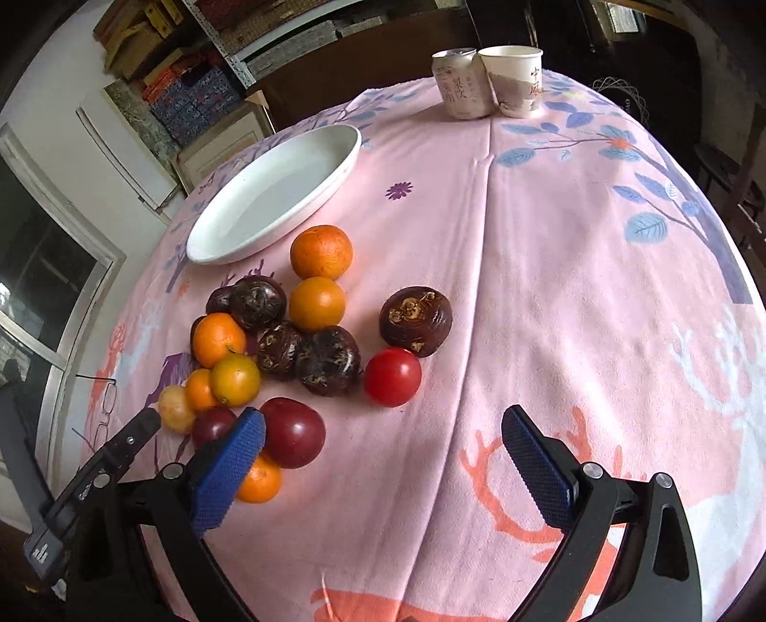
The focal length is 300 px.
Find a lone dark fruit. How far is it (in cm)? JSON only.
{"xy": [415, 321], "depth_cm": 15.4}
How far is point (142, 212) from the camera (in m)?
1.01
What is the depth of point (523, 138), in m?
0.22
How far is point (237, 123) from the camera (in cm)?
92.8
